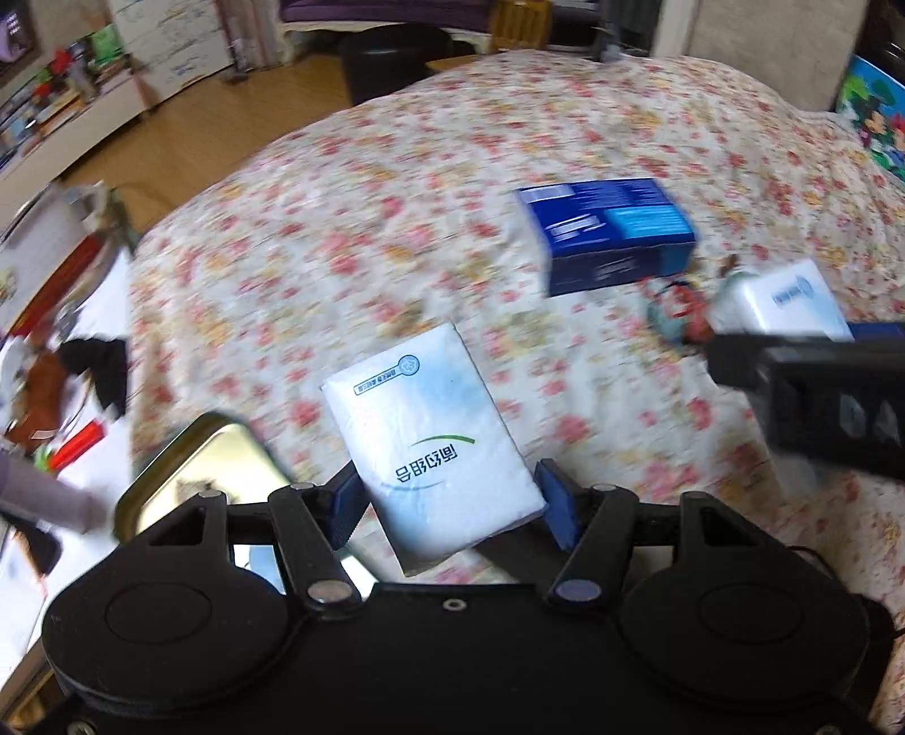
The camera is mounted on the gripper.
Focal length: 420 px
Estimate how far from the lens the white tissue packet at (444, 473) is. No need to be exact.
0.12 metres
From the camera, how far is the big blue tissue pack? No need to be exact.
0.32 metres
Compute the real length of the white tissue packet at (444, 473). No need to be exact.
0.07 metres
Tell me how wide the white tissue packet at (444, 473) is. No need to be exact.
0.05 metres
